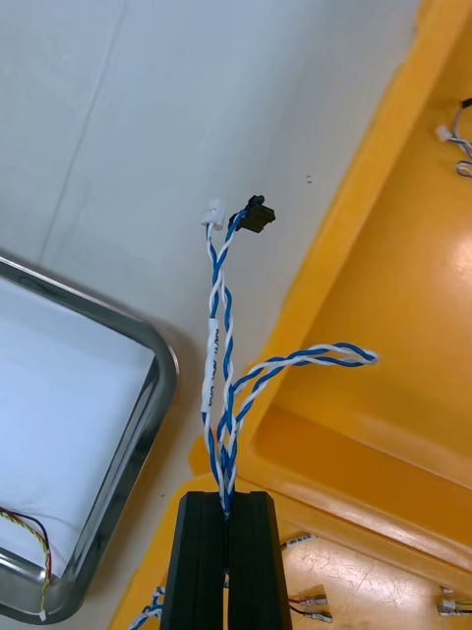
How much distance separates the camera from the point at (x=143, y=258) in inches? Answer in JSON. Answer: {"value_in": 10.1}
I need the actual distance from the point at (x=77, y=114) to the point at (x=285, y=407), not the on-screen one. (Unit: inches) Answer in JSON. Answer: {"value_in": 9.2}
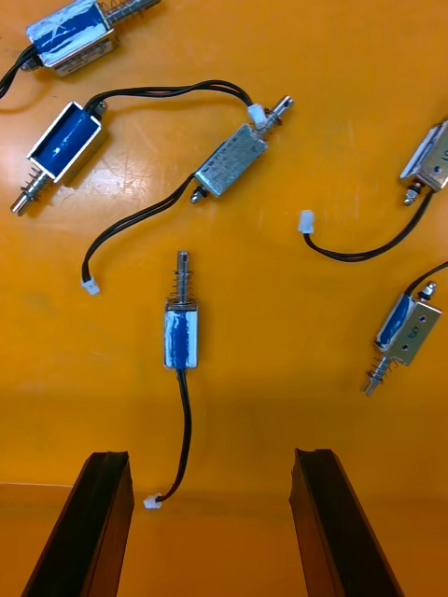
How much distance separates the camera from the point at (x=393, y=266) in inches? Answer in JSON. Answer: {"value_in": 6.9}
I need the actual distance from the point at (x=173, y=249) to the point at (x=170, y=319), not the on-screen one. (Unit: inches) Answer in JSON. Answer: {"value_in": 1.3}
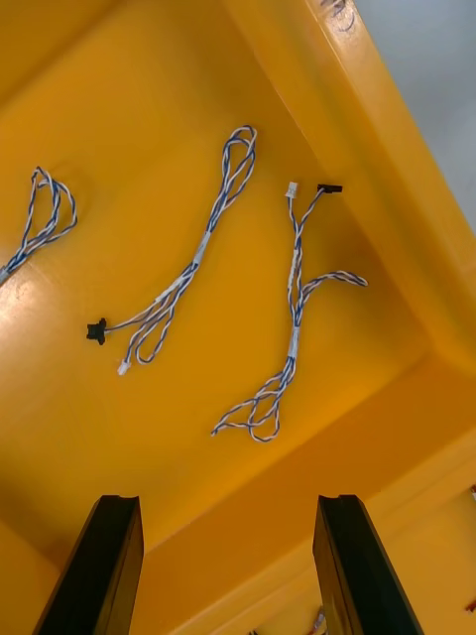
How much distance separates the camera from the point at (x=290, y=317) in inches? Answer in JSON. Answer: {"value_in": 9.5}
I need the actual distance from the point at (x=274, y=345) to the point at (x=242, y=154), not the on-screen one. (Unit: inches) Answer in JSON. Answer: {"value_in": 4.5}
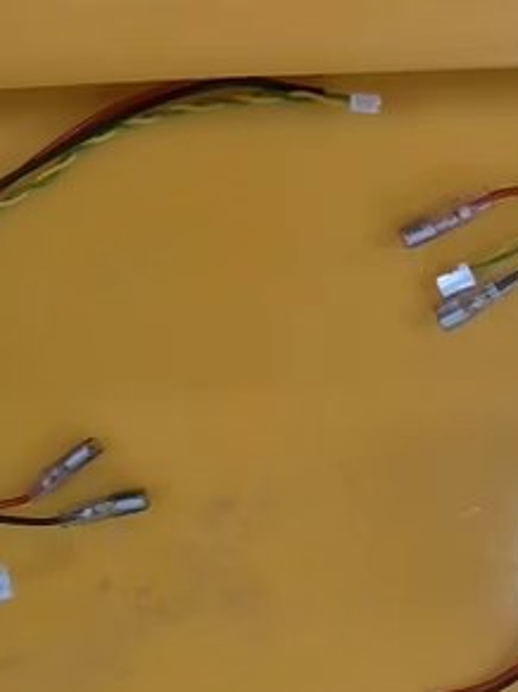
How much distance separates the camera from the point at (x=257, y=63) in inches? Answer in JSON. Answer: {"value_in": 5.4}
I need the actual distance from the point at (x=257, y=63) to the point at (x=405, y=112), not the on-screen one. (Unit: inches) Answer in JSON. Answer: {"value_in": 3.0}
